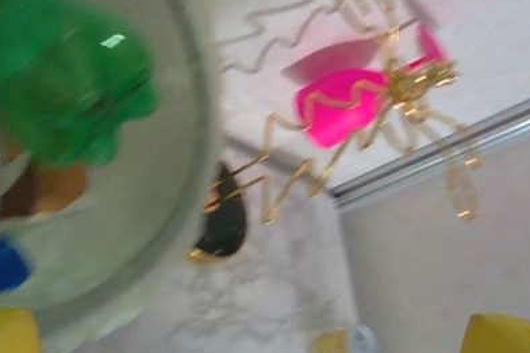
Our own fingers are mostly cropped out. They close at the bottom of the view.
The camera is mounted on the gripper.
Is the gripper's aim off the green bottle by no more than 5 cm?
nope
